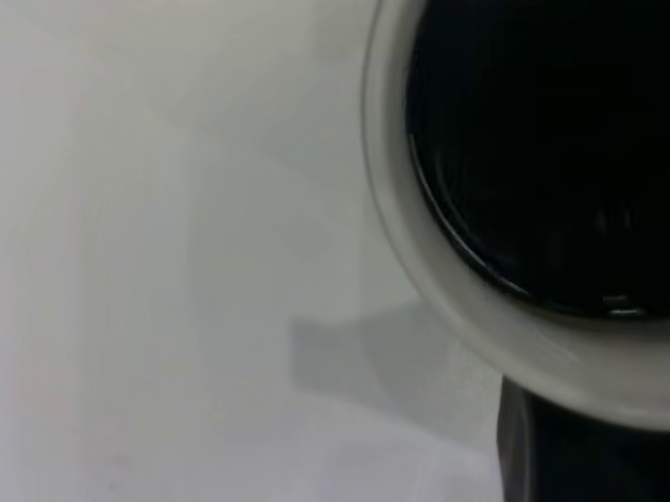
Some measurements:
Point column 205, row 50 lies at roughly 200 millimetres from the camera.
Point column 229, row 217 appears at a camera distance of 215 millimetres.
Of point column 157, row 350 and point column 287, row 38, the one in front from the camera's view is point column 287, row 38.
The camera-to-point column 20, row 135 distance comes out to 224 millimetres.
